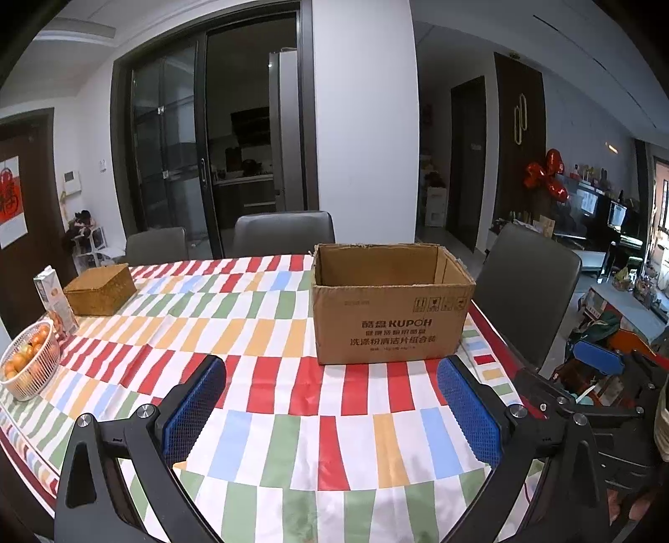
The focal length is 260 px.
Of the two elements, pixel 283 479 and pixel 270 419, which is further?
pixel 270 419

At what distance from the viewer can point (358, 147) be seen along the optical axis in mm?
1305

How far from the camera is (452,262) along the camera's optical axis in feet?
1.318

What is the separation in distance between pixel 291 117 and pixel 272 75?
0.400 meters

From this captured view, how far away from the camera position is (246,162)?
337.6cm

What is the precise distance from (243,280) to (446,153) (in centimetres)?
356.3

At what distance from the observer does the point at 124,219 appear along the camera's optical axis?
149.7 centimetres

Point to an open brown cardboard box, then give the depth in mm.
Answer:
[393,317], 348 mm

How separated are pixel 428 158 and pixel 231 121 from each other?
3065 millimetres

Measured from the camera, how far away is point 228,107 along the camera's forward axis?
2.781 m

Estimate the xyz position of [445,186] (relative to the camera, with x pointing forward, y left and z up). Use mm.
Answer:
(3243, -1647, 1409)

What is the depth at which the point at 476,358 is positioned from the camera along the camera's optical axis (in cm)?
38.8

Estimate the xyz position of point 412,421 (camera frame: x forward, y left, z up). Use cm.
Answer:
(30.1, -11.1, -18.6)

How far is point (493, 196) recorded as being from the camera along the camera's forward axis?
2.116 m

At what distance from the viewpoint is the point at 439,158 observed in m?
3.285

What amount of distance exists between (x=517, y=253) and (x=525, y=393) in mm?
795

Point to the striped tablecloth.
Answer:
(272, 317)

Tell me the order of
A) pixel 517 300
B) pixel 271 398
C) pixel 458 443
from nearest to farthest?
1. pixel 458 443
2. pixel 271 398
3. pixel 517 300

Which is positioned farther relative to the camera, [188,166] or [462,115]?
[462,115]

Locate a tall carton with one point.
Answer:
(57, 301)

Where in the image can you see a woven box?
[100,287]
